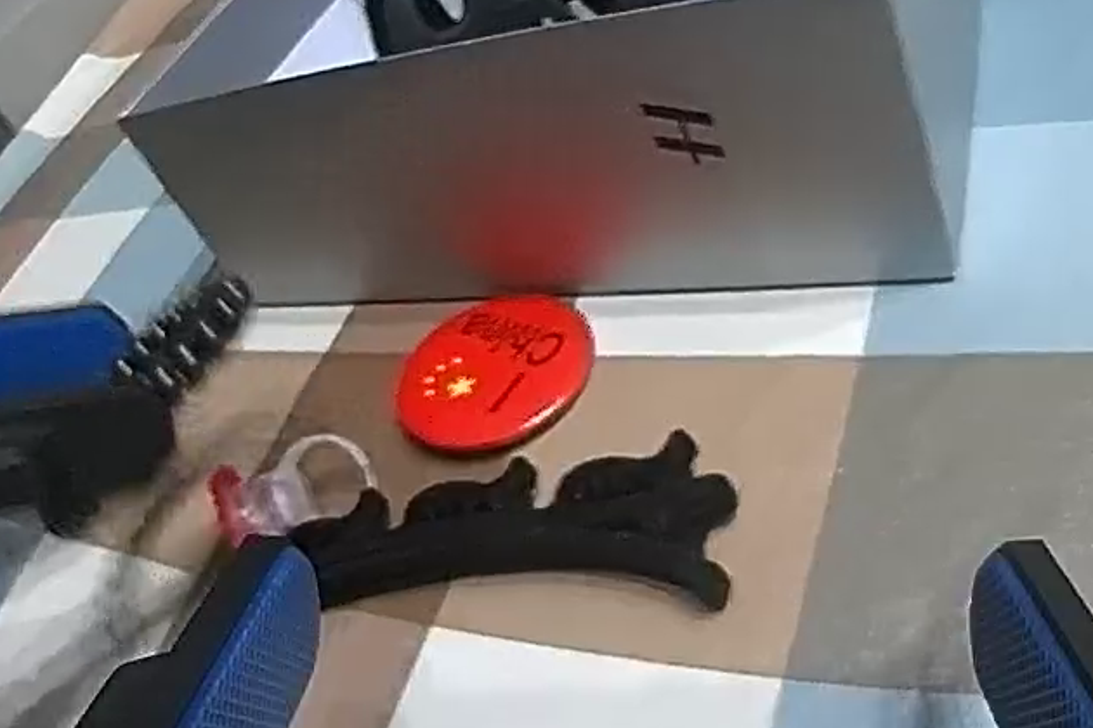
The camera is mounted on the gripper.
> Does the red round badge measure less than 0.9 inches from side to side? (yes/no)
No
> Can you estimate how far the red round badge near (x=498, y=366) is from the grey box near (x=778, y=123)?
2.9 inches
